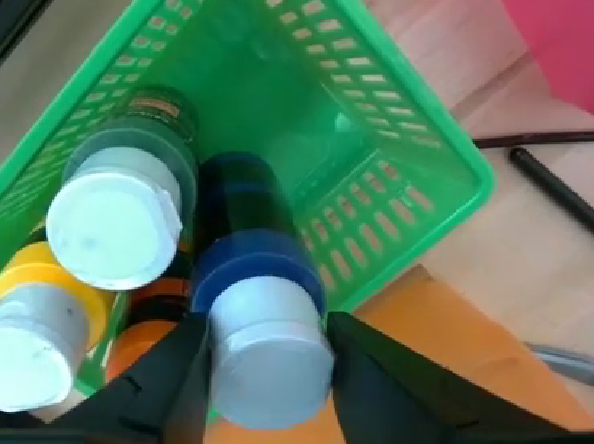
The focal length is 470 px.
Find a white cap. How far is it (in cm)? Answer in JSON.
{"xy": [115, 208], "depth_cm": 9.6}
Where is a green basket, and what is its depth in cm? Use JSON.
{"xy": [299, 81], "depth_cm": 18.0}
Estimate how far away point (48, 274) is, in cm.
12.4
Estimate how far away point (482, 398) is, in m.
0.066
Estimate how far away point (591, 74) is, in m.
0.149
